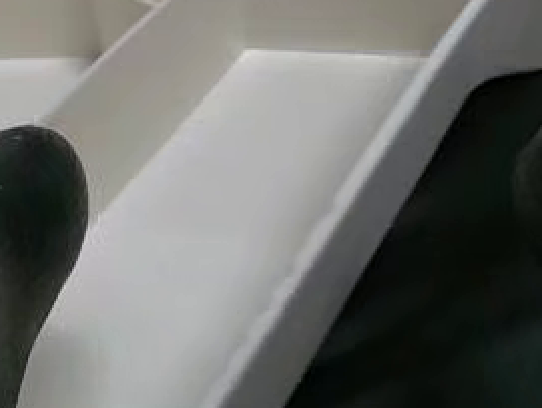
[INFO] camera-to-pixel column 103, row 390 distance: 113mm
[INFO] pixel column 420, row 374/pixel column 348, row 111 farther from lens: pixel column 348, row 111
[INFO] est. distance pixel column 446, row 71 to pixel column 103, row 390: 79mm
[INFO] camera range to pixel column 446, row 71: 144mm
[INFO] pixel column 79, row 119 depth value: 137mm
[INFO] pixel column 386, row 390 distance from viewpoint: 132mm
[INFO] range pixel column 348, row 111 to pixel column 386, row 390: 52mm
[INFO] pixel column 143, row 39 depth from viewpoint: 149mm
